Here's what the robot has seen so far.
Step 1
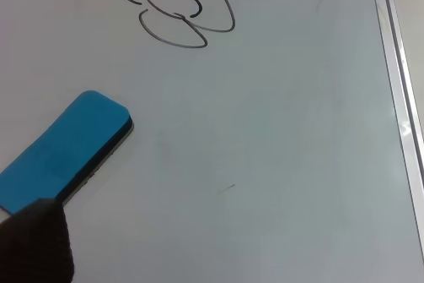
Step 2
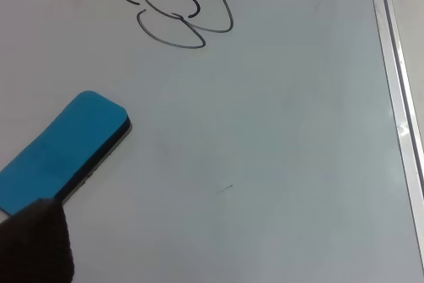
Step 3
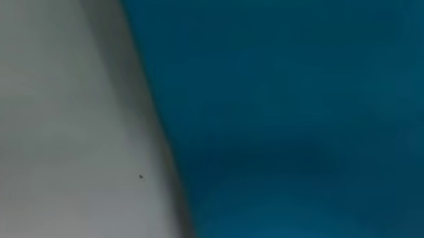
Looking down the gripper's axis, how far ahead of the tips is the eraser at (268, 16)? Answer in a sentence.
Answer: Depth-wise, along the approach, the eraser at (268, 16) lies in front of the fingers by 3.2cm.
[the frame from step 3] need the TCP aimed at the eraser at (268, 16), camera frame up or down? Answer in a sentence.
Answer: In the wrist camera image, pointing straight at the eraser at (268, 16) requires the gripper to move up.
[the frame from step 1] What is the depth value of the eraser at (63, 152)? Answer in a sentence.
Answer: The eraser at (63, 152) lies at roughly 40.7cm from the camera.
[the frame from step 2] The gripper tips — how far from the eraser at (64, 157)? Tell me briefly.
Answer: Distance from the fingertips to the eraser at (64, 157): 32.8cm.
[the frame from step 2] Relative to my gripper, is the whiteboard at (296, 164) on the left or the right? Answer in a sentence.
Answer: Measured against the claw, the whiteboard at (296, 164) lies right.
